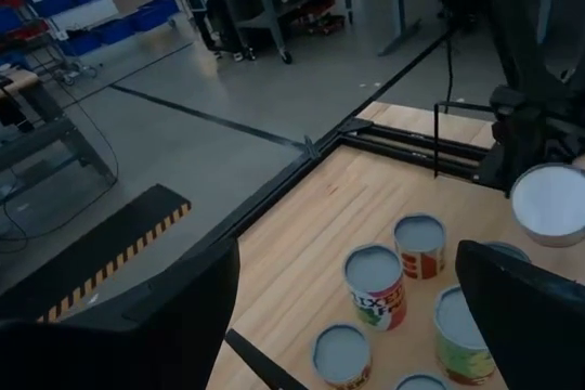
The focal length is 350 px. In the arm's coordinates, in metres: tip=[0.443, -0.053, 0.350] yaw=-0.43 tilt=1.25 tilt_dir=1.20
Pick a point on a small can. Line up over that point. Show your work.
Small can: at (340, 353)
Where the gripper would land: below the image
Gap right in the image ≈ -0.038 m
Gap up in the image ≈ 0.114 m
Image right, in the arm's axes = (cos(yaw), sin(yaw)) = (cos(-0.43), sin(-0.43)) = (0.909, -0.417)
Image up, in the arm's axes = (-sin(yaw), cos(yaw)) = (0.417, 0.909)
Move = gap right × image right + gap up × image up = -0.038 × (0.909, -0.417) + 0.114 × (0.417, 0.909) = (0.013, 0.119) m
New position = tip + move = (0.443, -0.053) + (0.013, 0.119) = (0.456, 0.066) m
Distance to move = √(0.013² + 0.119²) = 0.120 m
Lined up to begin with (within 0.02 m)? 0.120 ≥ 0.02, so no
